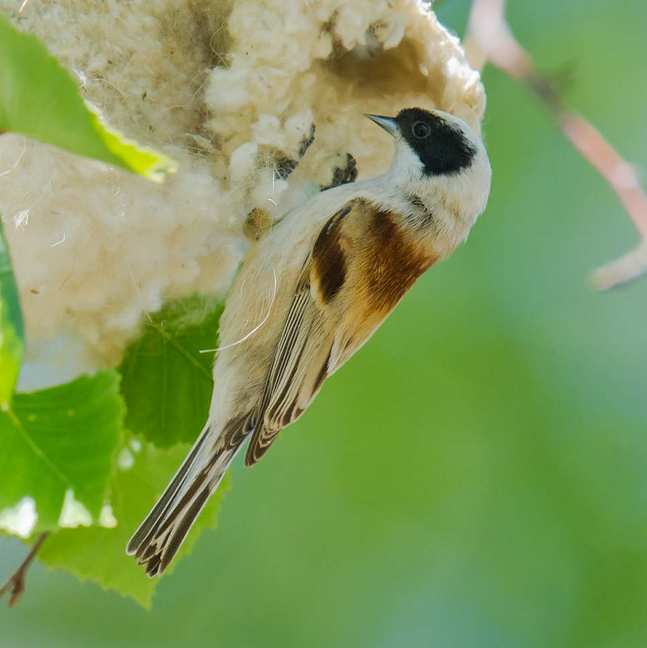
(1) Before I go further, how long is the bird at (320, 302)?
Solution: 0.102 metres.
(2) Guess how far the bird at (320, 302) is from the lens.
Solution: 0.191 metres.
